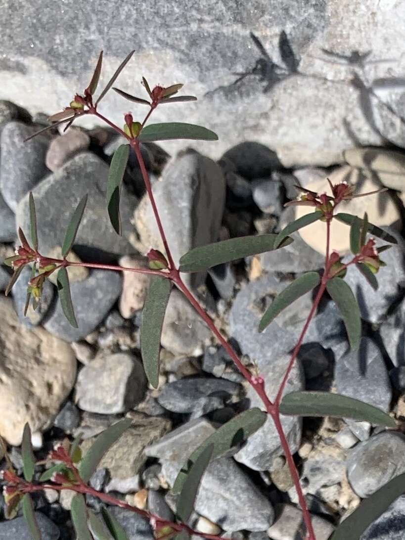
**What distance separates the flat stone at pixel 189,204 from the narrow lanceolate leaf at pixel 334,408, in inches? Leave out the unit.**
2.7

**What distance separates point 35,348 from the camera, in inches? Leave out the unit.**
9.2

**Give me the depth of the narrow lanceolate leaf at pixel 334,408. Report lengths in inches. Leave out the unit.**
6.9

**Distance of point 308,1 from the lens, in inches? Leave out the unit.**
8.4

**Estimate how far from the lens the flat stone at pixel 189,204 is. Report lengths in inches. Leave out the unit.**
8.8

